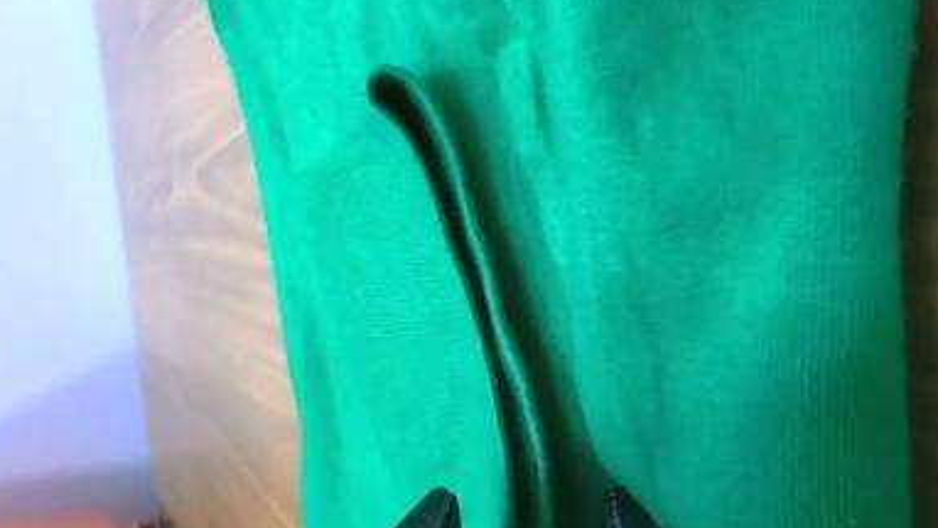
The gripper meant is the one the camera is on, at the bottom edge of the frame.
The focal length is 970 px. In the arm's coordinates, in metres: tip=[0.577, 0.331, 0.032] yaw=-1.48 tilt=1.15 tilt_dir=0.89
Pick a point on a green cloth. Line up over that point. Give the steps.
Green cloth: pixel (570, 45)
Where the gripper would land: (580, 500)
Gap right in the picture ≈ 0.021 m
Gap up in the picture ≈ 0.065 m
Picture right, in the arm's axes = (cos(yaw), sin(yaw)) = (cos(-1.48), sin(-1.48)) = (0.091, -0.996)
Picture up, in the arm's axes = (-sin(yaw), cos(yaw)) = (0.996, 0.091)
Move = gap right × picture right + gap up × picture up = 0.021 × (0.091, -0.996) + 0.065 × (0.996, 0.091) = (0.067, -0.015) m
Target = tip + move = (0.577, 0.331) + (0.067, -0.015) = (0.644, 0.316) m
Length of the move = √(0.067² + (-0.015)²) = 0.069 m
Lined up already (within 0.02 m)? 0.069 ≥ 0.02, so no
